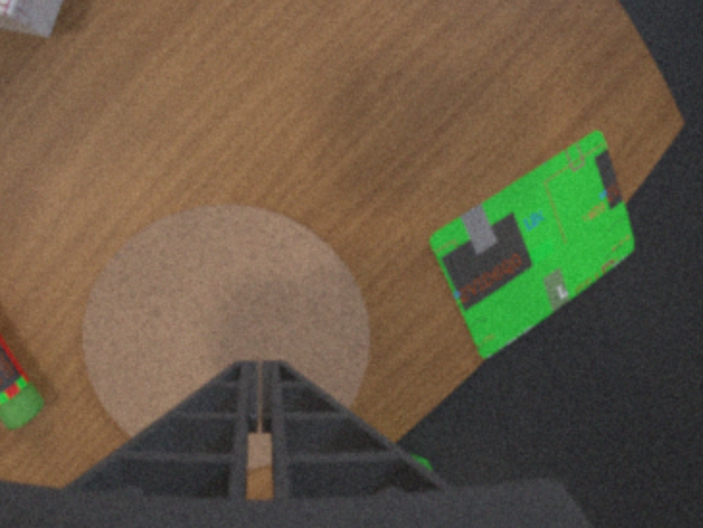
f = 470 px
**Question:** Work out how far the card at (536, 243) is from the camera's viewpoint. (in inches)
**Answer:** From the viewpoint of this photo, the card at (536, 243) is 6.6 inches away.

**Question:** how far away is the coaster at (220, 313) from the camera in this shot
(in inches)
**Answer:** The distance from the camera to the coaster at (220, 313) is 5.6 inches.

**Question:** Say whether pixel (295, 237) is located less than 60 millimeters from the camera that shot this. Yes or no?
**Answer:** No.

